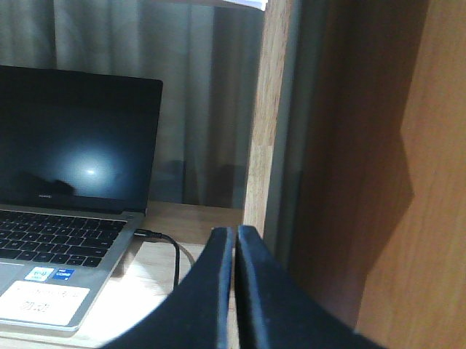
The distance from the gripper fingertips to the paper at (34, 302) is what in millimeters? Answer in a sentence. The gap from the gripper tips to the paper at (34, 302) is around 326 millimeters.
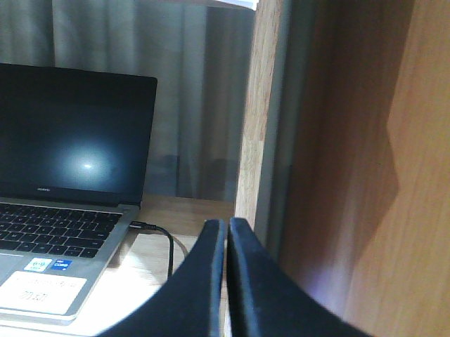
The distance from the gripper fingertips to the paper at (33, 291) is what in millimeters? Answer in a sentence. The gap from the gripper tips to the paper at (33, 291) is around 326 millimeters.
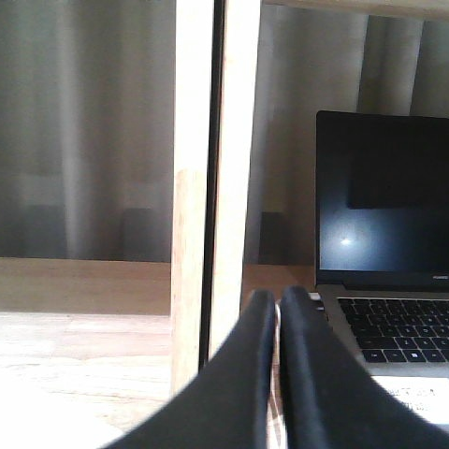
The distance from the gripper fingertips to the paper is what in millimeters? Answer in a sentence. The gap from the gripper tips to the paper is around 315 millimeters.
